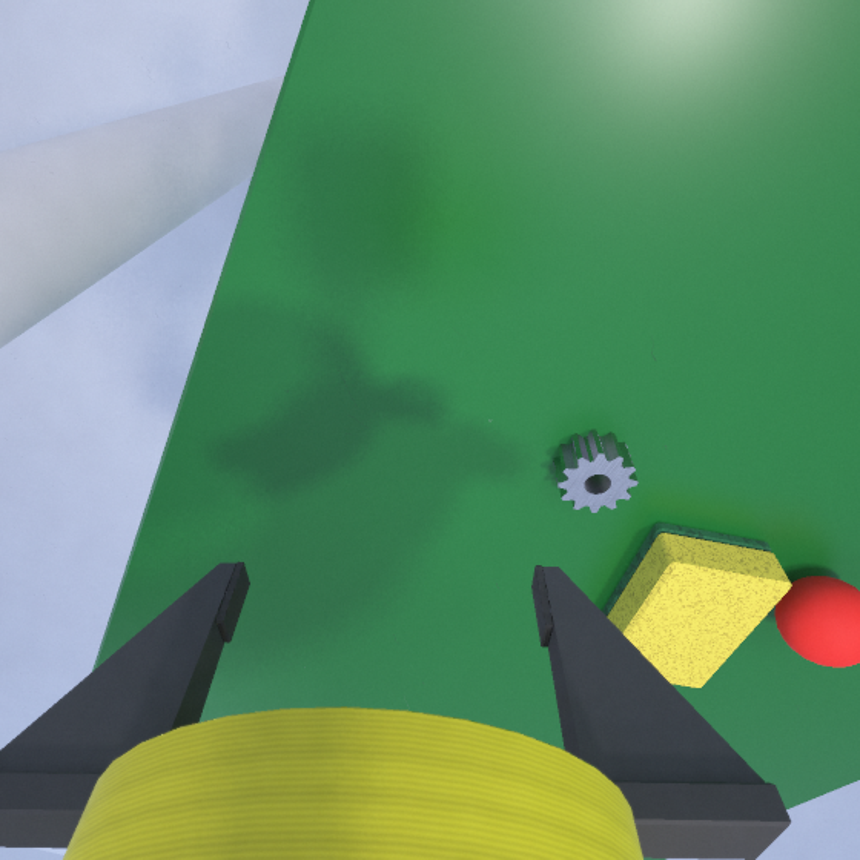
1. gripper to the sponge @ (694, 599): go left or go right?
Right.
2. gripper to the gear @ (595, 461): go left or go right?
Right.
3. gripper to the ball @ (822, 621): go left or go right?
Right.
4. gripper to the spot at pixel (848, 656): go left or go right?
Right.
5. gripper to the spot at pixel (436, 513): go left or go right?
Right.
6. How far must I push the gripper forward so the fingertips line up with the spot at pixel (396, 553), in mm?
~116 mm.
